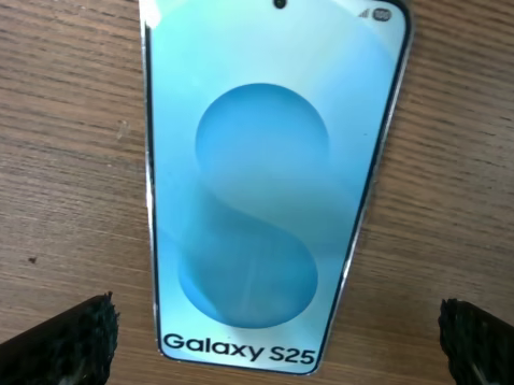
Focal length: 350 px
Question: How far apart are the jaw tips and the phone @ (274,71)?
Answer: About 68 mm.

